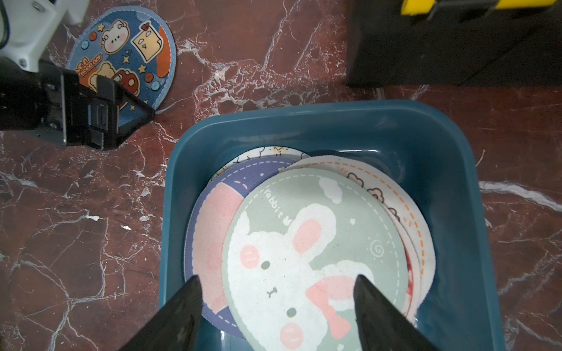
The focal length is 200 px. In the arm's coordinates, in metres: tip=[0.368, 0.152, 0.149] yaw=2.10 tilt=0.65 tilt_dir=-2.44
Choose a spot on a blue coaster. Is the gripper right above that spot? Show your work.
Blue coaster: at (126, 48)
Going straight down, the gripper lands at: (289, 246)
Offset right in the image ≈ -0.240 m
Offset up in the image ≈ 0.248 m
Image right, in the arm's axes = (cos(yaw), sin(yaw)) = (cos(2.10), sin(2.10)) = (-0.505, 0.863)
Image up, in the arm's axes = (-sin(yaw), cos(yaw)) = (-0.863, -0.505)
Move = offset right × image right + offset up × image up = -0.240 × (-0.505, 0.863) + 0.248 × (-0.863, -0.505) = (-0.093, -0.332) m
Goal = tip + move = (0.368, 0.152) + (-0.093, -0.332) = (0.275, -0.180) m
Length of the move = √((-0.093)² + (-0.332)²) = 0.345 m
Lined up (within 0.02 m)? 0.345 ≥ 0.02, so no
